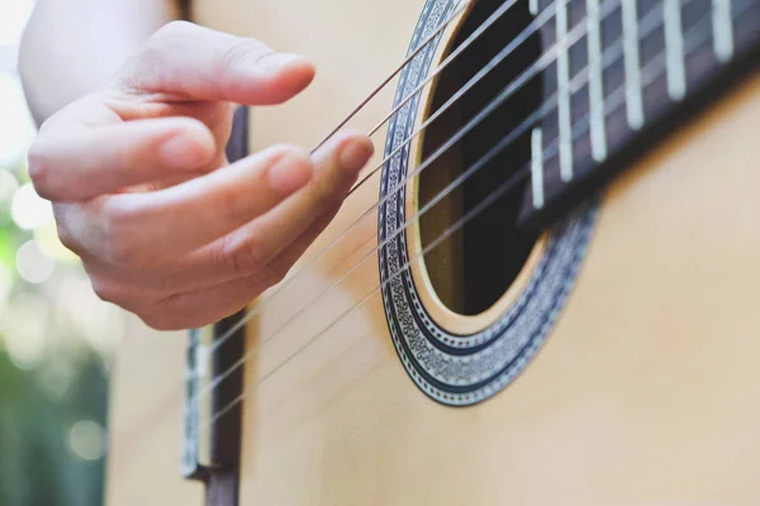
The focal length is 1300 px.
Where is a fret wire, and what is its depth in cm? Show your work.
Location: (537, 166)
Endpoints: (536, 127), (537, 208)
Size in pixels = √((537 - 536)² + (208 - 127)²) = 81 px
Real size ≈ 2.3 cm
Distance = focal length · real size / size in pixels = 1300 · 2.3 / 81 = 36.9 cm
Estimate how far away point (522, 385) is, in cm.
36.7
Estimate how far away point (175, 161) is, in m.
0.361
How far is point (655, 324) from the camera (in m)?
0.334
